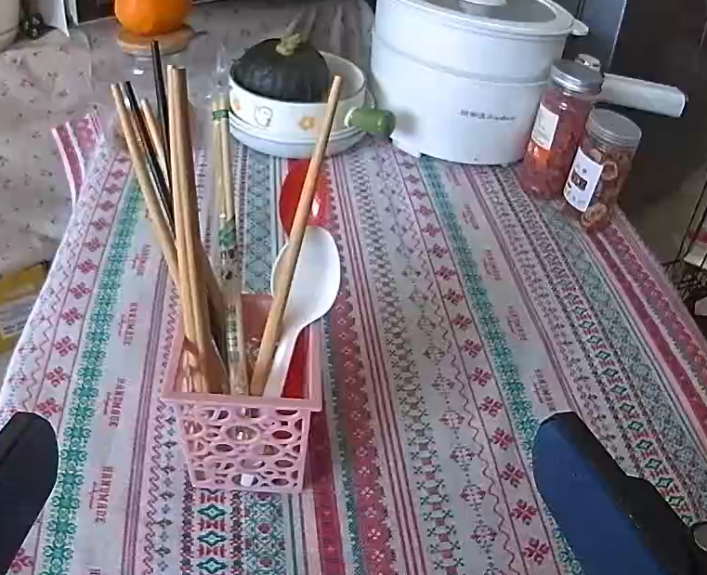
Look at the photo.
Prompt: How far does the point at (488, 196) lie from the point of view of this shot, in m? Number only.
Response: 0.61

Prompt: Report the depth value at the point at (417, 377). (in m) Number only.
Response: 0.42

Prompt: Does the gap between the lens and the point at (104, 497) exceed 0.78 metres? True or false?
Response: False

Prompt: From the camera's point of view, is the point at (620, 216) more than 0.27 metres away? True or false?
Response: True

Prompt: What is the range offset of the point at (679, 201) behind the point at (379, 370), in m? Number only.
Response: 0.89

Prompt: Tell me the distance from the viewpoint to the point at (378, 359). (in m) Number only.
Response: 0.43

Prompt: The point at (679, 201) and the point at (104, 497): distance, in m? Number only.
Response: 1.46

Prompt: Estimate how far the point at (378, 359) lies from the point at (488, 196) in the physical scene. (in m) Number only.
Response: 0.27

